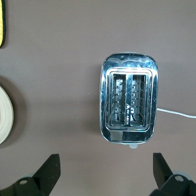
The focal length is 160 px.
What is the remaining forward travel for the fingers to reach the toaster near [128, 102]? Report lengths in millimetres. 259
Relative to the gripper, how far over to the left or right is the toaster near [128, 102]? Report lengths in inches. right: 1.7
